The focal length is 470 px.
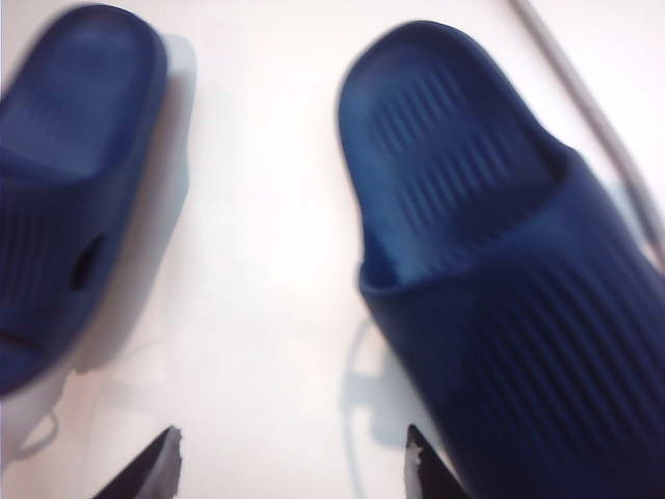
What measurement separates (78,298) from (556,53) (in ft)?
1.05

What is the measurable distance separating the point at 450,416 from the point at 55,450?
0.37 m

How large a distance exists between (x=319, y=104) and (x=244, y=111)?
6.6 cm

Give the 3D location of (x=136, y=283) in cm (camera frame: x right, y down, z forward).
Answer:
(-16.0, 2.8, 37.7)

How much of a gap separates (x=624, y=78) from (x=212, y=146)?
266 millimetres

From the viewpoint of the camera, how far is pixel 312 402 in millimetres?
276

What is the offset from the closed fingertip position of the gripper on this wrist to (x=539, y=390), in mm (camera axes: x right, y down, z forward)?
(75, 9, 59)

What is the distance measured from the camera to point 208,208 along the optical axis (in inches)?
13.73

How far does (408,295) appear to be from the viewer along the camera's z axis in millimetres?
170

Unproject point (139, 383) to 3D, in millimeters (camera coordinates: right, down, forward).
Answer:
(-149, 101, 356)

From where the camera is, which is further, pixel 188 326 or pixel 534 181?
pixel 188 326

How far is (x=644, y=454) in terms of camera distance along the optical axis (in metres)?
0.14

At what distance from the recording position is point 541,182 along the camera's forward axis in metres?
0.20

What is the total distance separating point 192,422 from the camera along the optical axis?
321mm

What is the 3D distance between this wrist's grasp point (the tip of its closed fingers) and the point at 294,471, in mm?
201

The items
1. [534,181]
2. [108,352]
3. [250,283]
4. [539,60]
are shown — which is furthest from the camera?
[108,352]

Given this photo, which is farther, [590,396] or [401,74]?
[401,74]

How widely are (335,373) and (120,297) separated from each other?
0.21 m

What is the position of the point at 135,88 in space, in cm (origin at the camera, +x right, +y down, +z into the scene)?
(-13.6, -10.7, 31.9)

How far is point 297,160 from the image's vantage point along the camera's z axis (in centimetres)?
31.2

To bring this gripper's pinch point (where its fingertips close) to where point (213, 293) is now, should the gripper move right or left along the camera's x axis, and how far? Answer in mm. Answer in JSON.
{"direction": "left", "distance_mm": 79}

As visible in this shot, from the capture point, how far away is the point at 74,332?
32.3cm

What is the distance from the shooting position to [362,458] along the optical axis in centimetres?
25.4

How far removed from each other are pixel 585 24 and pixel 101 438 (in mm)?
421

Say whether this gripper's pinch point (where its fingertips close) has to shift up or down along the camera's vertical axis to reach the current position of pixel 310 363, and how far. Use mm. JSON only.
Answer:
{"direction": "down", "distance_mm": 31}

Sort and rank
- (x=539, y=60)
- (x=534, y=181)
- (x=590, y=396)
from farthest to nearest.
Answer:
(x=539, y=60), (x=534, y=181), (x=590, y=396)
